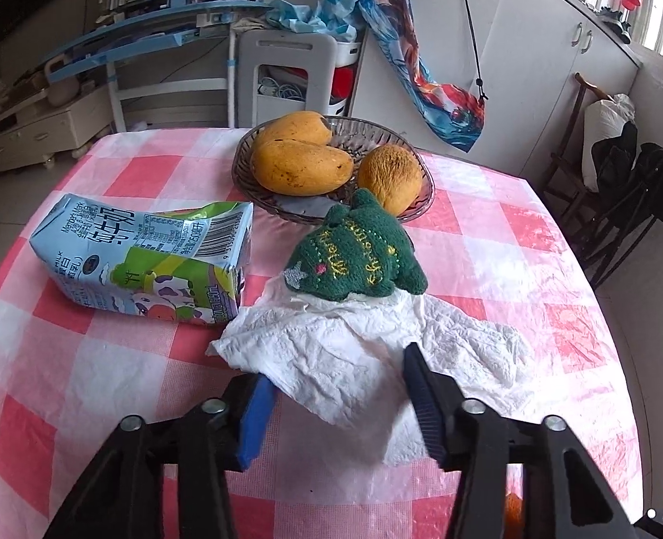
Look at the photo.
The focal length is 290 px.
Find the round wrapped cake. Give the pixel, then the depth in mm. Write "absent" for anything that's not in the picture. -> absent
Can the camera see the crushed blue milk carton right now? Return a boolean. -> true
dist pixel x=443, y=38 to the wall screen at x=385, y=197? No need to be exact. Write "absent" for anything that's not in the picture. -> absent
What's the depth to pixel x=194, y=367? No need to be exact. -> 116 mm
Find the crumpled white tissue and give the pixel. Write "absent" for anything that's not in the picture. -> x=370, y=352
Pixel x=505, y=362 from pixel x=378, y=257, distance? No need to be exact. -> 88 mm
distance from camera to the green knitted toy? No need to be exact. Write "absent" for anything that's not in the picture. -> 128 mm
